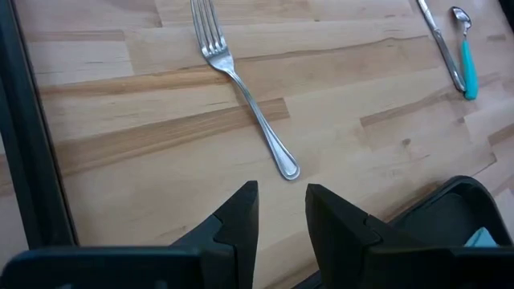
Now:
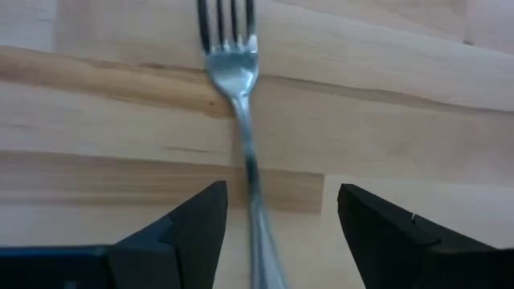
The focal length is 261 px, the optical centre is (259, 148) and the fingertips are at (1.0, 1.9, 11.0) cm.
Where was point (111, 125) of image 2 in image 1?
[175, 102]
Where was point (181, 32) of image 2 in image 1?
[188, 50]
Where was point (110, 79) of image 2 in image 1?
[166, 80]
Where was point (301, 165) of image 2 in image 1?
[271, 96]
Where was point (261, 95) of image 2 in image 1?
[239, 68]
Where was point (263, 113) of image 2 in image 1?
[243, 76]
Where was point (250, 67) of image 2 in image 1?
[228, 55]
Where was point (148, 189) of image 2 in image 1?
[205, 128]
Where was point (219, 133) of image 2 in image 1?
[227, 91]
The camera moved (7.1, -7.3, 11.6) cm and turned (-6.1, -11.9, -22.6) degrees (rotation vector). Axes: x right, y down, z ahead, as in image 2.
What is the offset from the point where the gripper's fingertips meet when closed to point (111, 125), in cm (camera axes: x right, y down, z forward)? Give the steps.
In image 1: (175, 102)
Lens distortion: small
With the camera's turn undone = (175, 102) rotated by (6.1, 11.9, 22.6) degrees = (258, 57)
Parallax in x = 258 - 111 = 147 px
Pixels from centre = 258 - 259 = -1 px
Depth = (focal length * move right - pixels from centre * move ahead) / parallax = (261 * 7.1 - (-1) * 11.6) / 147 = (1853.1 - (-11.6)) / 147 = 1864.7 / 147 = 12.7 cm
Right of the camera = (x - centre x) * depth / focal length = (111 - 259) * 12.7 / 261 = -7.2 cm
Down from the camera = (y - centre y) * depth / focal length = (125 - 148) * 12.7 / 261 = -1.1 cm
Offset = (right, down, depth) - fingertips = (-7.2, -1.1, 12.7) - (1.0, 1.9, 11.0) = (-8.2, -3.0, 1.7) cm
Would closing now pinch that exact spot? no
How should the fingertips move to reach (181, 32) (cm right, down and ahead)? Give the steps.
In image 1: (188, 50)
Lens distortion: small
With the camera's turn undone = (188, 50) rotated by (6.1, 11.9, 22.6) degrees = (290, 10)
Parallax in x = 290 - 181 = 109 px
Pixels from centre = 290 - 259 = 31 px
Depth = (focal length * move right - pixels from centre * move ahead) / parallax = (261 * 7.1 - 31 * 11.6) / 109 = (1853.1 - 359.6) / 109 = 1493.5 / 109 = 13.7 cm
Right of the camera = (x - centre x) * depth / focal length = (181 - 259) * 13.7 / 261 = -4.1 cm
Down from the camera = (y - centre y) * depth / focal length = (32 - 148) * 13.7 / 261 = -6.1 cm
Offset = (right, down, depth) - fingertips = (-4.1, -6.1, 13.7) - (1.0, 1.9, 11.0) = (-5.1, -8.0, 2.7) cm
Would closing now pinch that exact spot? no
